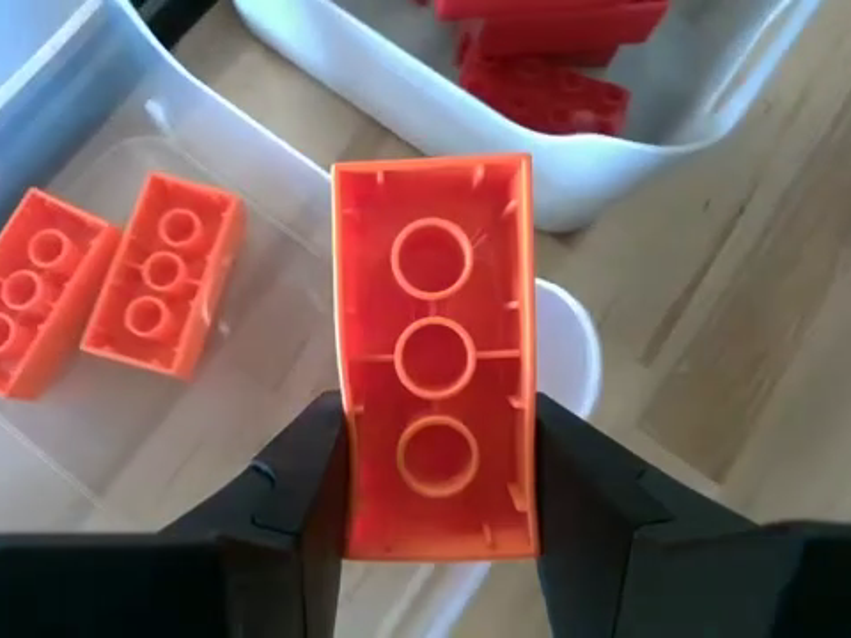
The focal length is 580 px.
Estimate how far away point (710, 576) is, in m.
0.052
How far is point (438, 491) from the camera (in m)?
0.093
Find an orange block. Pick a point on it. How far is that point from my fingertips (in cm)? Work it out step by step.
Where the fingertips would meet: pixel (434, 424), depth ≈ 11.0 cm
Orange block: pixel (431, 380), depth ≈ 9.7 cm
Forward = object depth − fingertip depth = 9.7 − 11.0 = -1.3 cm
Right of the fingertips ≈ -0.2 cm
Down from the fingertips ≈ -1.0 cm
Distance = √(forward² + right² + down²) = √((-1.3)² + (-0.2)² + (-1.0)²) = 1.7 cm
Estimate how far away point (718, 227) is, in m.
0.225
